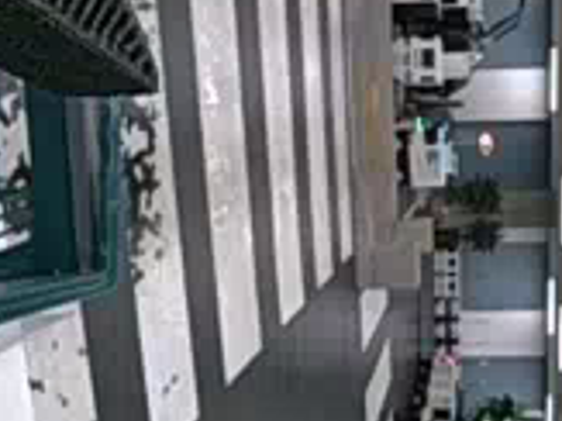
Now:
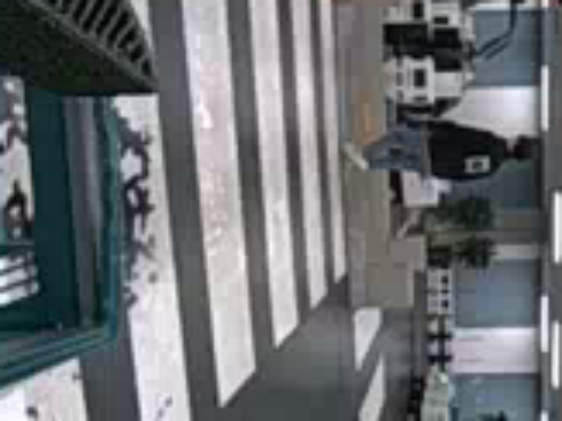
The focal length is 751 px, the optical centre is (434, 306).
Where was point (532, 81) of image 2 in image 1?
[541, 61]
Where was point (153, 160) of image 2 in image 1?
[159, 136]
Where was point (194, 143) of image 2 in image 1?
[201, 121]
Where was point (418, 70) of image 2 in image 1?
[426, 50]
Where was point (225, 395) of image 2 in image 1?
[231, 374]
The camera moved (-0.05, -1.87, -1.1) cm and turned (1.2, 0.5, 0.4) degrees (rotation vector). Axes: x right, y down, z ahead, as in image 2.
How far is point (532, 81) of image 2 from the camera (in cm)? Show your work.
Match in image 1: (541, 61)
Lens distortion: small
Without the rotation = (541, 61) rotated by (-1.2, -0.5, -0.4) degrees = (532, 78)
Parallax in y = 78 - 81 = -3 px, too small to triangulate
Estimated depth ≈ 1197.1 cm
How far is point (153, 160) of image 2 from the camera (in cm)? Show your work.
Match in image 1: (159, 136)
Lens distortion: small
Without the rotation = (159, 136) rotated by (-1.2, -0.5, -0.4) degrees = (152, 154)
Parallax in y = 154 - 160 = -6 px, too small to triangulate
Estimated depth ≈ 255.7 cm
